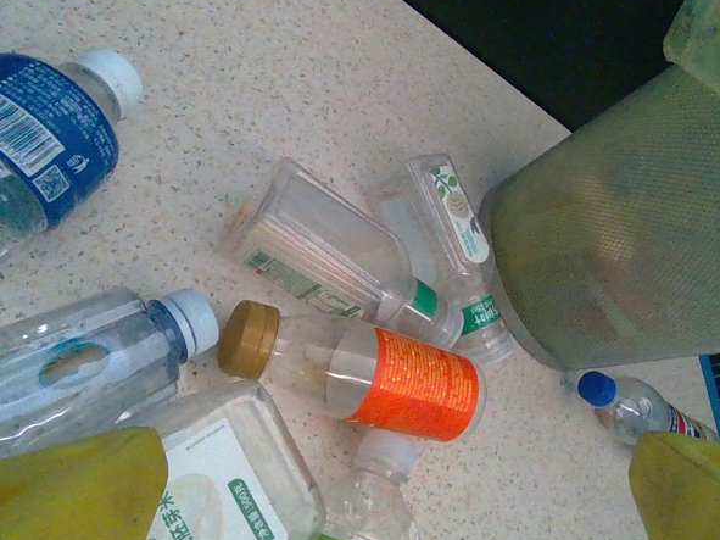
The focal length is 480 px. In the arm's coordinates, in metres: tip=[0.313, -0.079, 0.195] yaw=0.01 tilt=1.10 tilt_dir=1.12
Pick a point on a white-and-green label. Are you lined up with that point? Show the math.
White-and-green label: at (232, 499)
Spot straight below the gripper: (180, 478)
Error right in the picture ~ 0.023 m
Error up in the picture ~ -0.007 m
Picture right, in the arm's axes = (cos(yaw), sin(yaw)) = (cos(0.01), sin(0.01)) = (1.000, 0.010)
Picture up, in the arm's axes = (-sin(yaw), cos(yaw)) = (-0.010, 1.000)
Move = error right * picture right + error up * picture up = 0.023 * (1.000, 0.010) + (-0.007) * (-0.010, 1.000) = (0.023, -0.007) m
Goal = tip + move = (0.313, -0.079) + (0.023, -0.007) = (0.336, -0.086) m
Length of the move = sqrt(0.023**2 + (-0.007)**2) = 0.024 m
Lined up (within 0.02 m)? 0.024 >= 0.02, so no
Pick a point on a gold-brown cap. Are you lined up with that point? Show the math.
Gold-brown cap: at (250, 339)
Spot straight below the gripper: (180, 478)
Error right in the picture ~ 0.026 m
Error up in the picture ~ 0.066 m
Picture right, in the arm's axes = (cos(yaw), sin(yaw)) = (cos(0.01), sin(0.01)) = (1.000, 0.010)
Picture up, in the arm's axes = (-sin(yaw), cos(yaw)) = (-0.010, 1.000)
Move = error right * picture right + error up * picture up = 0.026 * (1.000, 0.010) + 0.066 * (-0.010, 1.000) = (0.025, 0.066) m
Goal = tip + move = (0.313, -0.079) + (0.025, 0.066) = (0.338, -0.013) m
Length of the move = sqrt(0.025**2 + 0.066**2) = 0.071 m
Lined up (within 0.02 m)? 0.071 >= 0.02, so no
